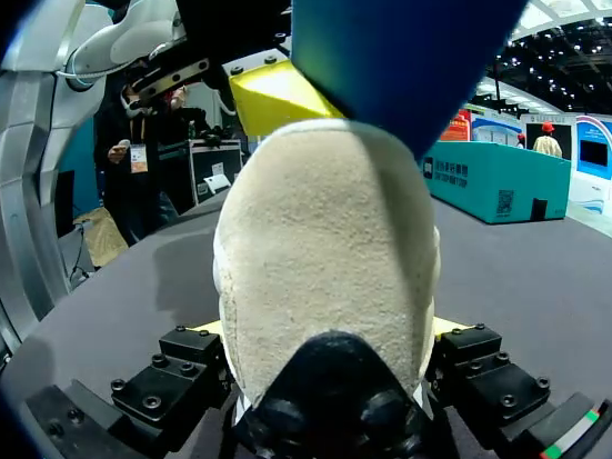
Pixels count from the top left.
nearer to lens (pixel column 463, row 280 / pixel column 129, row 223)	pixel column 463, row 280
pixel column 171, row 283 camera distance	8.7 inches
pixel column 504, row 177 distance from viewpoint	11.1 inches
distance from pixel column 504, row 177 to pixel column 171, row 283	19.7 inches
pixel column 524, row 219 depth	11.8 inches
pixel column 473, row 332 distance to camera	2.7 inches
